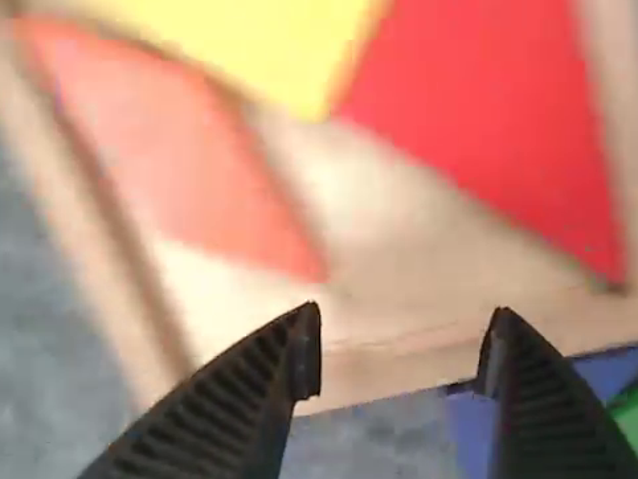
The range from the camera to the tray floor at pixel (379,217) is 12.8 cm.
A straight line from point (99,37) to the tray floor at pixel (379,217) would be 6.6 cm long.
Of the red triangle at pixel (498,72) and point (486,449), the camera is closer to the red triangle at pixel (498,72).
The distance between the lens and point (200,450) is 7.7 cm.
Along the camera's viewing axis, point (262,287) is 13.5 cm out.
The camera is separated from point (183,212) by 12.5 cm.
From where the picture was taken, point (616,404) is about 13.8 cm away.
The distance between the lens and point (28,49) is 11.7 cm.
